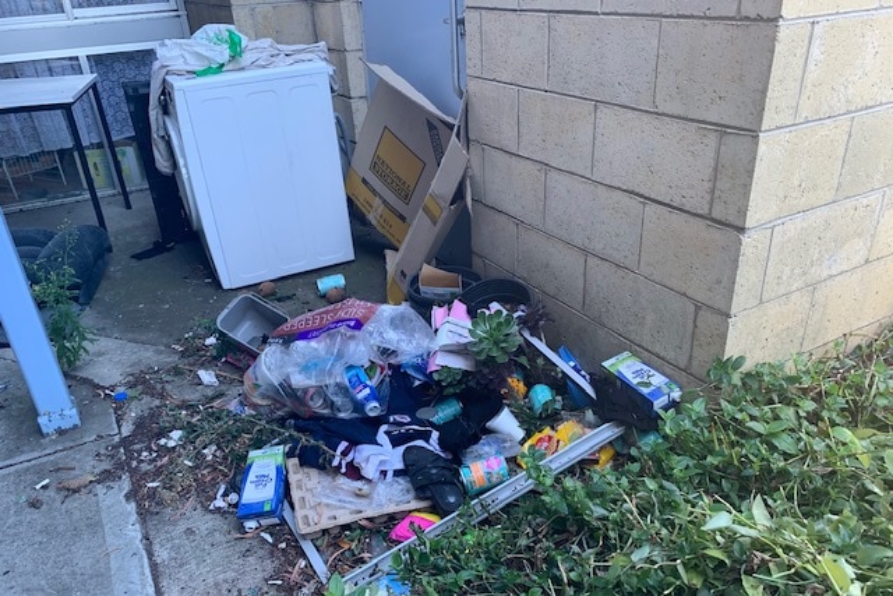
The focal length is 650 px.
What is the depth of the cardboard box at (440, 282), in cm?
279.5
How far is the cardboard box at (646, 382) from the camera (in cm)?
201.6
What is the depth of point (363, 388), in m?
2.27
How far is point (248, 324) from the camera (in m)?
3.02
